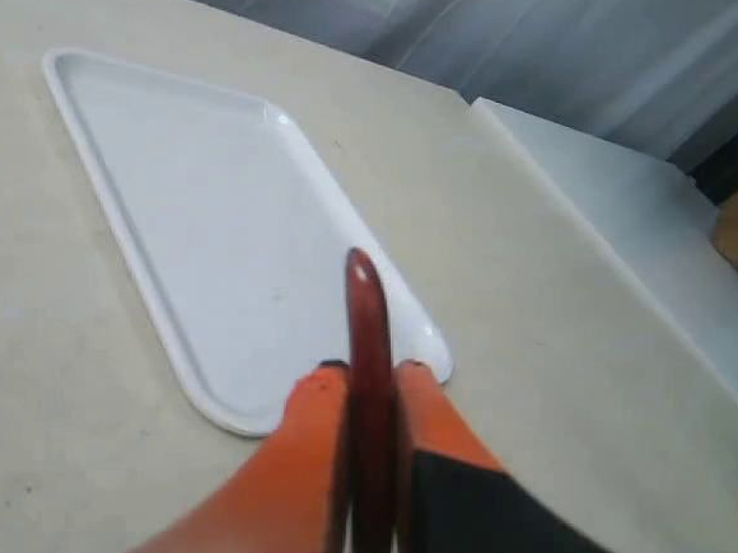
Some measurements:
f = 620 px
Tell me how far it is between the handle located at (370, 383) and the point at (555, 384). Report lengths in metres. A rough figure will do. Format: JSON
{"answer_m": 0.41}

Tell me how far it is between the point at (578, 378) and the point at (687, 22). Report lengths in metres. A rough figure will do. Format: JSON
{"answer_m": 1.11}

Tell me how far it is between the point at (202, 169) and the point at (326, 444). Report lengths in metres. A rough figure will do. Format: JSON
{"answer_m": 0.32}

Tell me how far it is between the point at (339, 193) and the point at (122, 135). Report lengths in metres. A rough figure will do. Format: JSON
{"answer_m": 0.15}

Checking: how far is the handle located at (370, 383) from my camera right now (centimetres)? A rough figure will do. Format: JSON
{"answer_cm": 10}

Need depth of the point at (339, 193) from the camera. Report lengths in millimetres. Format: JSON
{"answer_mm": 445}

